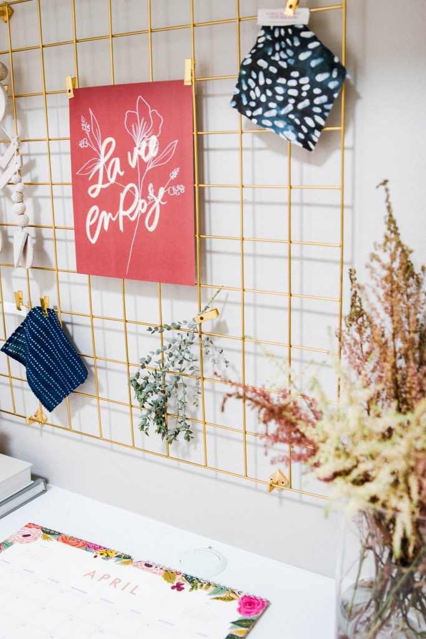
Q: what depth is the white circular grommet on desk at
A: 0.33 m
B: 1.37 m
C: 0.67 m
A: B
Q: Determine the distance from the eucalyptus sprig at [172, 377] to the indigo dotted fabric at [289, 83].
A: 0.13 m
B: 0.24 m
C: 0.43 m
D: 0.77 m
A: C
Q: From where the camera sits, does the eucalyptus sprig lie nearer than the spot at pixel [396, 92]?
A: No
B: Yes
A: A
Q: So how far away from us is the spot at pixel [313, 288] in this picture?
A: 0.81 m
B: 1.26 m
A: B
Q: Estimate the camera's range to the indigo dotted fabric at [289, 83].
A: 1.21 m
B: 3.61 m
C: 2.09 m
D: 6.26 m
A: A
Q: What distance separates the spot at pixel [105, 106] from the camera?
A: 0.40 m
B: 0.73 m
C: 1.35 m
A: C
